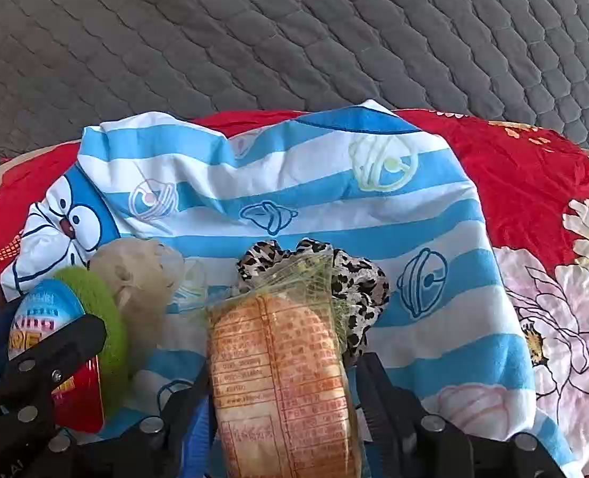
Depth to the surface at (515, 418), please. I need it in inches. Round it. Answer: 3 in
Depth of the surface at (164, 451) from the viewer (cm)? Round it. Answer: 6 cm
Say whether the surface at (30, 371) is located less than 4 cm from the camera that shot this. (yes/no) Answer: No
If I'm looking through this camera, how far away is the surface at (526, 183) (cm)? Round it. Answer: 23 cm
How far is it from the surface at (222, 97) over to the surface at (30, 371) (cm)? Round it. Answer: 42 cm
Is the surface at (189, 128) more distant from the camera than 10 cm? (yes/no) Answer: Yes
